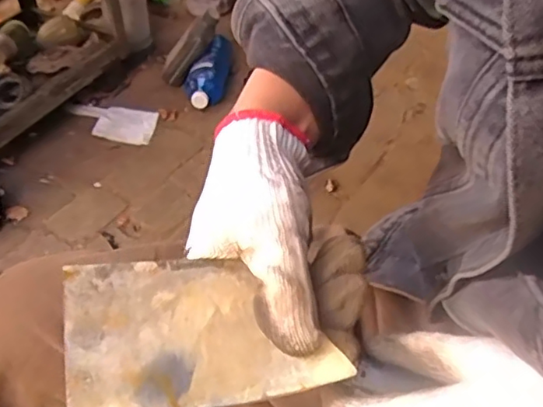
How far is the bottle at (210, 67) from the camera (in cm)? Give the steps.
Endpoints: (227, 39), (194, 108)
Actual size ≈ 19.0 cm
Size in the image = √((227 − 194)² + (108 − 39)²) = 76 px
Focal length ≈ 590 px
Distance = focal length × actual size ÷ size in the image = 590 × 19.0 ÷ 76 = 147.5 cm
